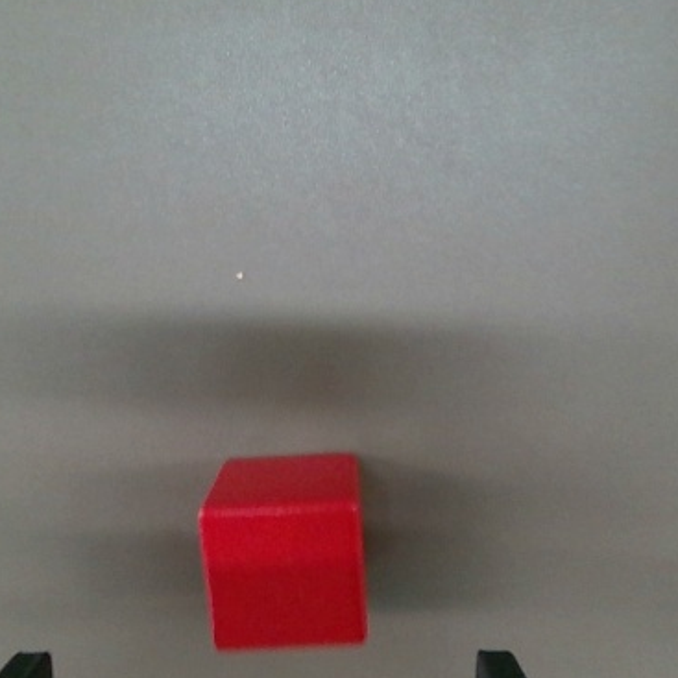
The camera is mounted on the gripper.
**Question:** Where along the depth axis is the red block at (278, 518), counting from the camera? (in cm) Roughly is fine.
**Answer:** 22 centimeters

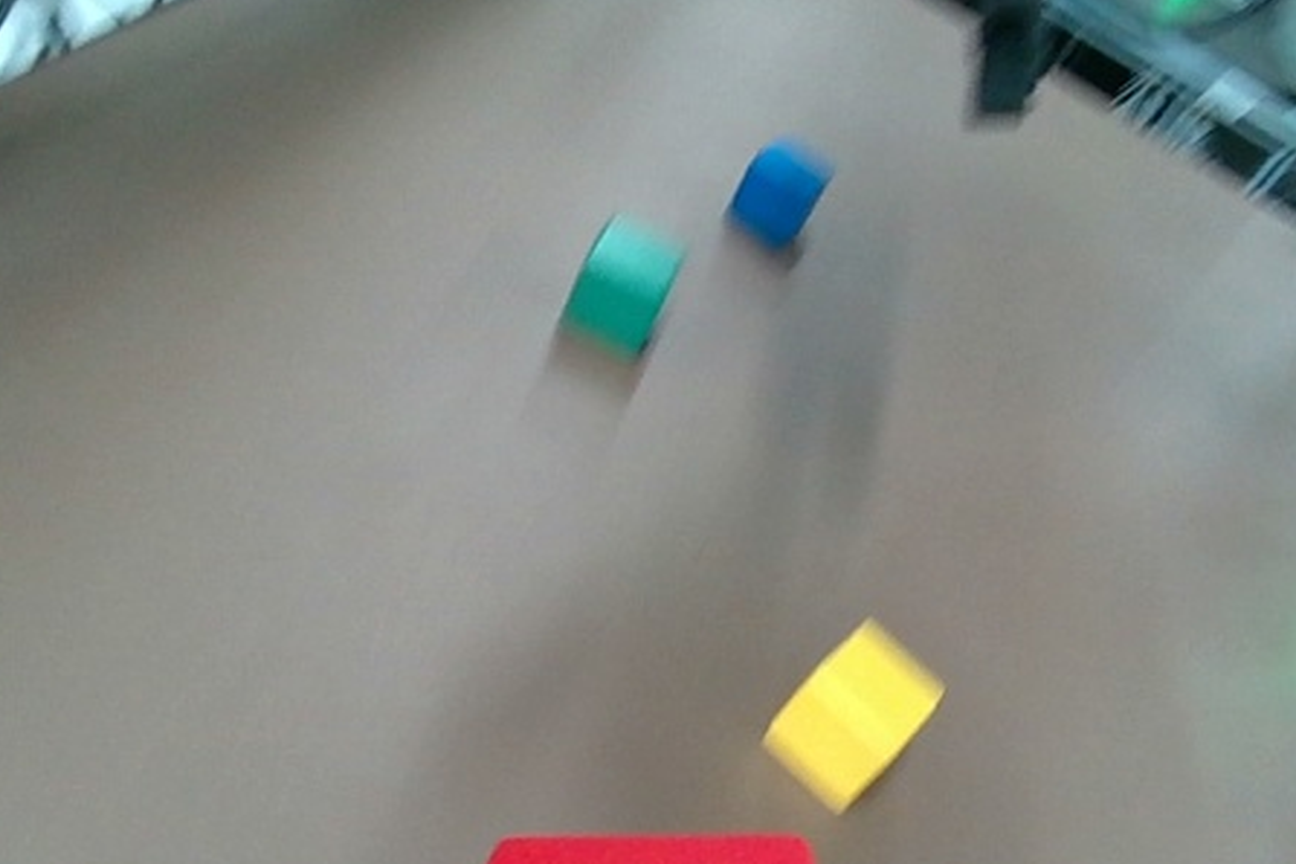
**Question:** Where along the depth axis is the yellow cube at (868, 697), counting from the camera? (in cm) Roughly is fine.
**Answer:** 50 centimeters

